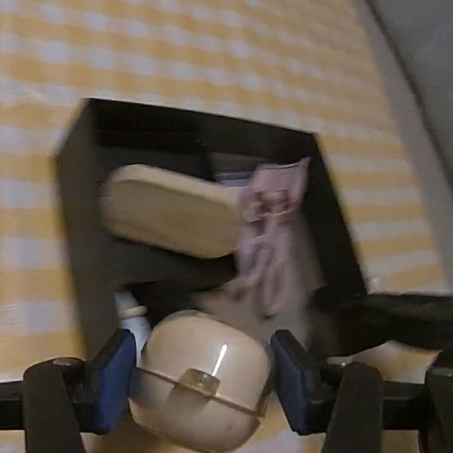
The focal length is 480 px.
- grip width for the beige oval case near [199, 391]: 1.5 inches
- farther from viewpoint the beige oval case near [199, 391] vs the black box: The black box
